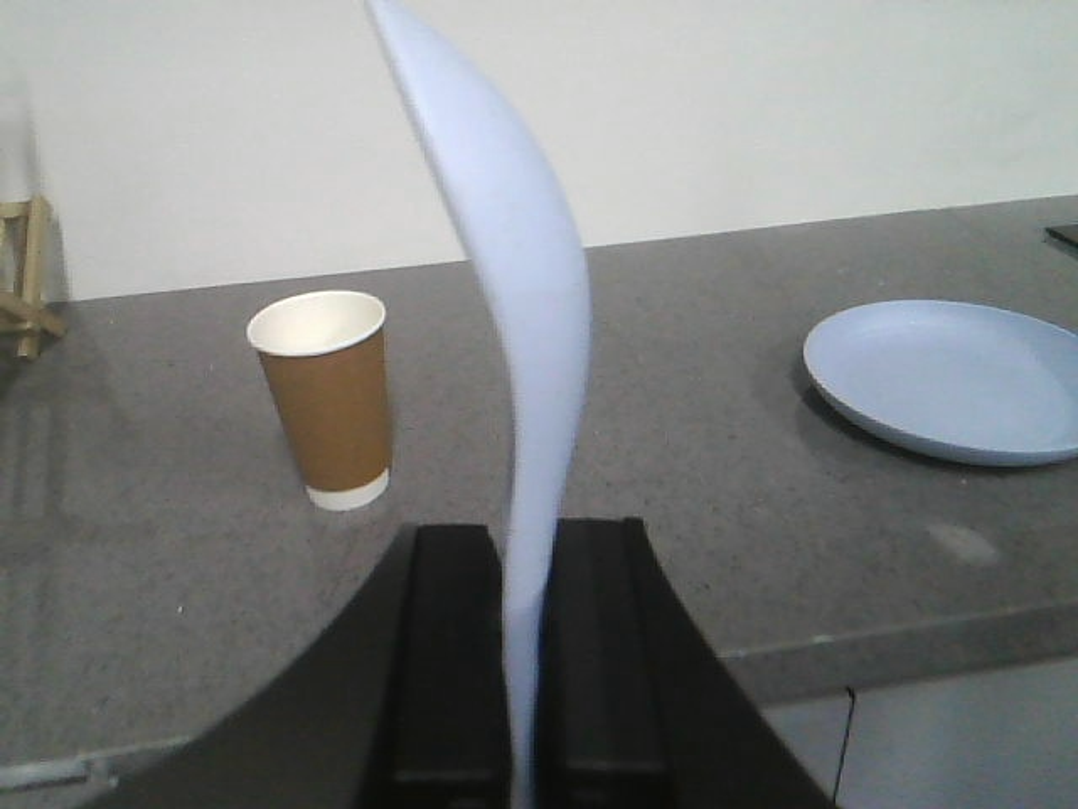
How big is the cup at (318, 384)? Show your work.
Physical size ≈ 15.2 cm
Endpoints: (314, 292), (324, 508)
Size in the image = √((324 − 314)² + (508 − 292)²) = 216 px
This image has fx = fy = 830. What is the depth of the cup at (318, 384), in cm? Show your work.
Distance from the camera = focal length × physical size ÷ size in the image = 830 × 15.2 ÷ 216 = 58.4 cm
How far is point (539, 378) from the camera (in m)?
0.097
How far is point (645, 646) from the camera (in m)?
0.090
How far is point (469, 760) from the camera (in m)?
0.077
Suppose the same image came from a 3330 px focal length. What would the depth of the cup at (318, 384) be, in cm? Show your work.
Distance from the camera = focal length × physical size ÷ size in the image = 3330 × 15.2 ÷ 216 = 234.3 cm
